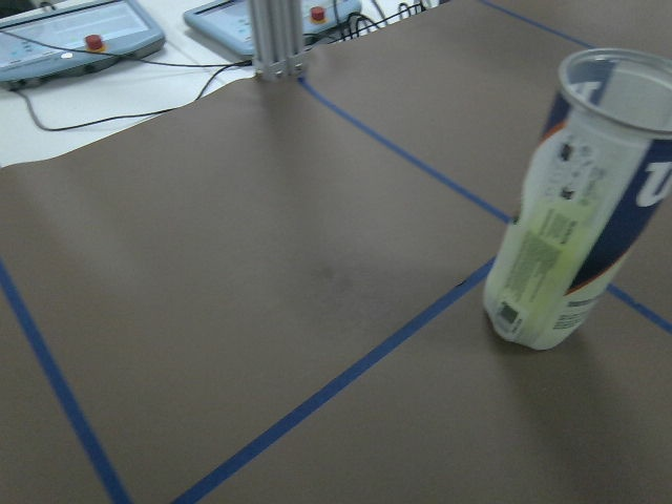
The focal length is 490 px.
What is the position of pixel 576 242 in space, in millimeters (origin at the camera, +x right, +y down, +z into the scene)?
(141, -7, 285)

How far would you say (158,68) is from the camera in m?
0.862

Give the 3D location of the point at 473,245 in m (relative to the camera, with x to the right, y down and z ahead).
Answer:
(0.129, -0.008, 0.459)

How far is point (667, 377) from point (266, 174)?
40.3 cm

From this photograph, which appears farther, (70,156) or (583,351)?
(70,156)

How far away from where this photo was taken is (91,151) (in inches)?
21.44

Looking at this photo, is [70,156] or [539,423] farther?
[70,156]

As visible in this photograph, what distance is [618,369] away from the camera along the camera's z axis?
1.232ft

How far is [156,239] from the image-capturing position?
45.9 cm

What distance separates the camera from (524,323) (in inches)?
14.26

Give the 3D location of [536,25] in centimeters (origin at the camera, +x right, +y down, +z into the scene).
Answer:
(31.3, -35.7, 76.1)

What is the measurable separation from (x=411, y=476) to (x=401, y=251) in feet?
0.651

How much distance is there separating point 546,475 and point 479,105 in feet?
1.451

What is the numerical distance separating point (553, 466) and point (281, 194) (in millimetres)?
336

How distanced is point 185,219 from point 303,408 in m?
0.227

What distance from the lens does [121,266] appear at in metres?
0.438

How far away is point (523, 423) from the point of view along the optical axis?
13.67 inches

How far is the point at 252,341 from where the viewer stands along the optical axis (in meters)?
0.389

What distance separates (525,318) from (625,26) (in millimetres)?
659

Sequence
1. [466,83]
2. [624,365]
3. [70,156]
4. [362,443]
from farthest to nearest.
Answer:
[466,83]
[70,156]
[624,365]
[362,443]

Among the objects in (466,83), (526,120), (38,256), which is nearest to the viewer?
(38,256)

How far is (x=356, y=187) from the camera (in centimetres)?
51.0
